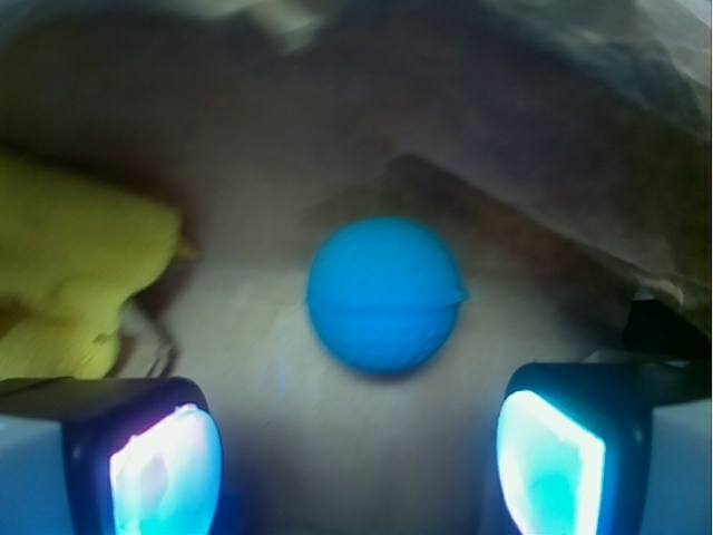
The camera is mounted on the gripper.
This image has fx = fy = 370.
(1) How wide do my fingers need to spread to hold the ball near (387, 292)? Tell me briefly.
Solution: To grasp the ball near (387, 292), the gripper must open about 38 mm.
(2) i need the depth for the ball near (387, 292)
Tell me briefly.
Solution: The range from the camera to the ball near (387, 292) is 81 mm.
